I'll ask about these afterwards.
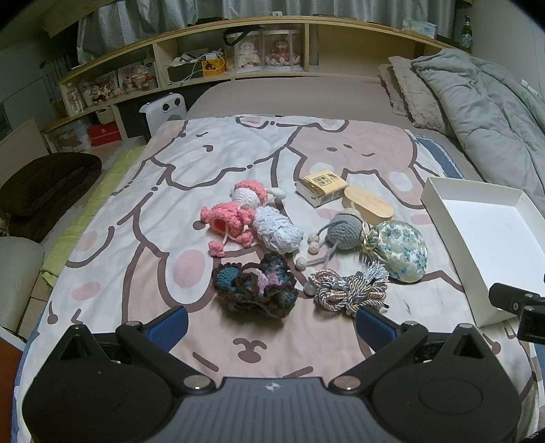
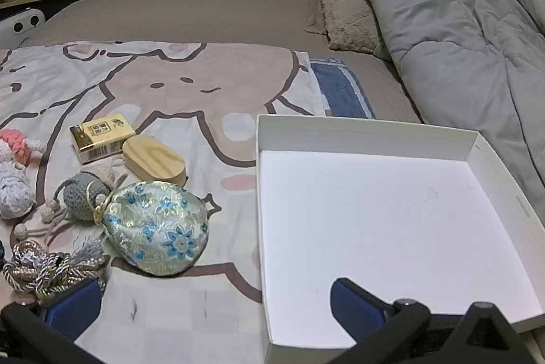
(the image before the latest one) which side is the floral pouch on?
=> right
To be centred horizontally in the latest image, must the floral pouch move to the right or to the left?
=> right
